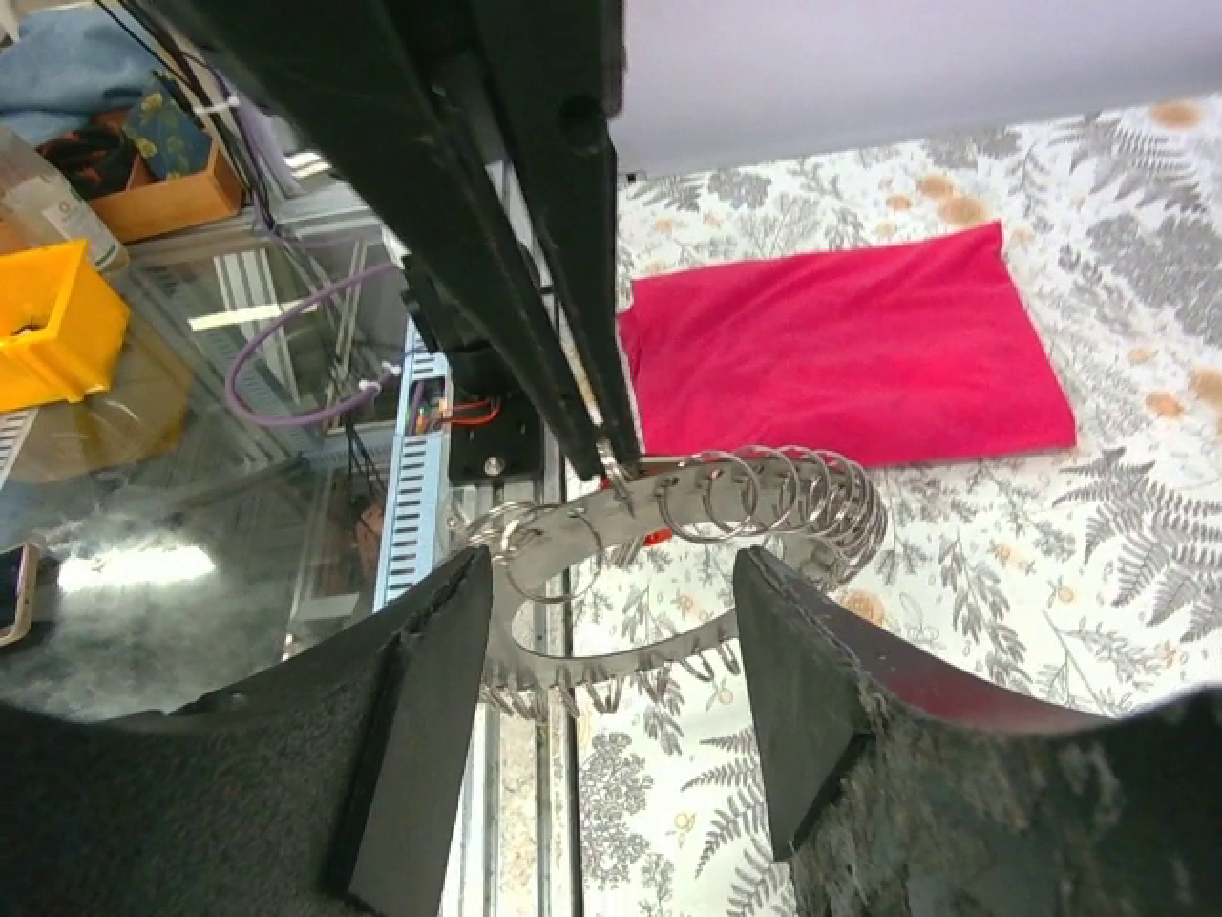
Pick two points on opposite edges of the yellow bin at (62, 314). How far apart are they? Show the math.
Physical size ≈ 13.6 cm
Edge pixels: (64, 243), (64, 400)
Apparent size = 400 − 243 = 157 px
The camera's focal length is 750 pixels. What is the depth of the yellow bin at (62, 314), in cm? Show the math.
Depth = focal length × physical size / apparent size = 750 × 13.6 / 157 = 65.0 cm
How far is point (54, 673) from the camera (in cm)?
50.7
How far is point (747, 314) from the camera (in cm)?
58.7
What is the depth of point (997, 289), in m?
0.570
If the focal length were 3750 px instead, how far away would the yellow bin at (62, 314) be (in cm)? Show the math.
Depth = focal length × physical size / apparent size = 3750 × 13.6 / 157 = 324.8 cm
